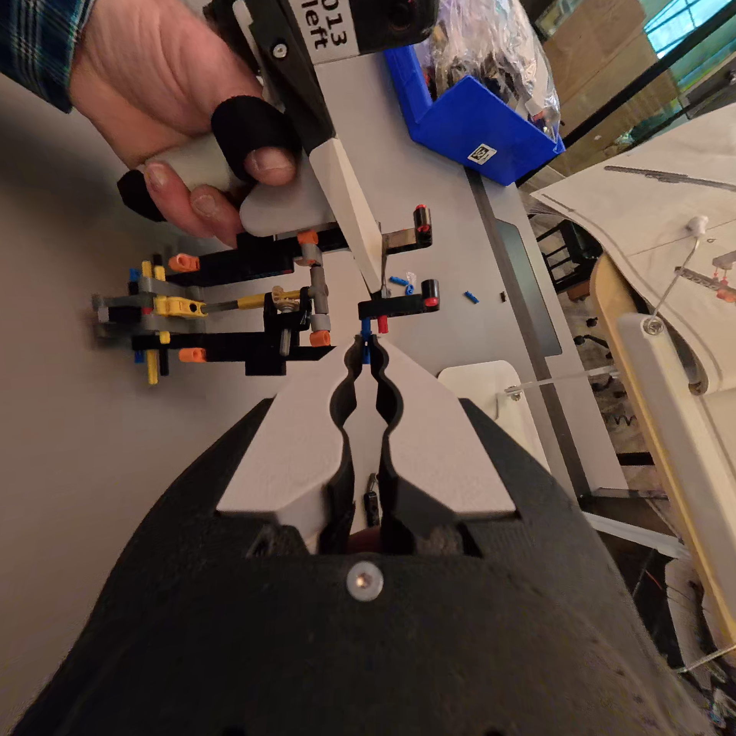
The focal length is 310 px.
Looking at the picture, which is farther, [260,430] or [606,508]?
[606,508]

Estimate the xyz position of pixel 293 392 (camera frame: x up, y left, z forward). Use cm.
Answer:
(-0.8, 2.3, 9.6)

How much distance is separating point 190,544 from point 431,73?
2.001 feet

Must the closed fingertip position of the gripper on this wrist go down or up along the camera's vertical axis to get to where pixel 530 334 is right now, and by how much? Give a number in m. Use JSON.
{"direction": "up", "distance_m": 0.039}

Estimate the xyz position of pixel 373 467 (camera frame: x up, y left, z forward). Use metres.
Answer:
(-0.085, -0.004, 0.263)

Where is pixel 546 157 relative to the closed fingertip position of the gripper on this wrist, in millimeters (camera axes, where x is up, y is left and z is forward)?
(354, -312, 389)

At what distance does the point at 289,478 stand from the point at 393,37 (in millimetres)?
241

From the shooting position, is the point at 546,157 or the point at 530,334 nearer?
the point at 530,334

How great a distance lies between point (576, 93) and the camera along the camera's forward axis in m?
2.395

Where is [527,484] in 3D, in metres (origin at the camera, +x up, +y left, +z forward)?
(-0.026, -0.036, 0.069)

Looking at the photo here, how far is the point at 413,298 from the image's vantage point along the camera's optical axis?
0.142 metres

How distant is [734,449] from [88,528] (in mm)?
385

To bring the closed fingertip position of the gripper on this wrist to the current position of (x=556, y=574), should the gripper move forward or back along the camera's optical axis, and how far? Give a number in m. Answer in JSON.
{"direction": "back", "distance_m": 0.098}

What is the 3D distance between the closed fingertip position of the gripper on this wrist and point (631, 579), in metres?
0.477

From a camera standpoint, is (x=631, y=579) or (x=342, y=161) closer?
(x=342, y=161)

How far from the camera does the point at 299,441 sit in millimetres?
79

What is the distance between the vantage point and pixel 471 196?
1.677 feet

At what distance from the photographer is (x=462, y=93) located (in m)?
0.388

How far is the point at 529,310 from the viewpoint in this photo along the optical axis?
51.4 centimetres

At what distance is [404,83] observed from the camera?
0.425m

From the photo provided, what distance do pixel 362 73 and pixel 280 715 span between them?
0.601 m

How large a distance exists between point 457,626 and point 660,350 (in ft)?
0.808

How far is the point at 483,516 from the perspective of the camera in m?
0.063

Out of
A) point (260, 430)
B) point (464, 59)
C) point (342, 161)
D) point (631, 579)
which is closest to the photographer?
point (260, 430)

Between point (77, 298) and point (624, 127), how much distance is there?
434.8 centimetres

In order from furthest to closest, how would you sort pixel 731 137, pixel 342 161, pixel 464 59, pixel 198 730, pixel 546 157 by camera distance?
pixel 546 157
pixel 464 59
pixel 731 137
pixel 342 161
pixel 198 730

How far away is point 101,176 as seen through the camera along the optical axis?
8.24 inches
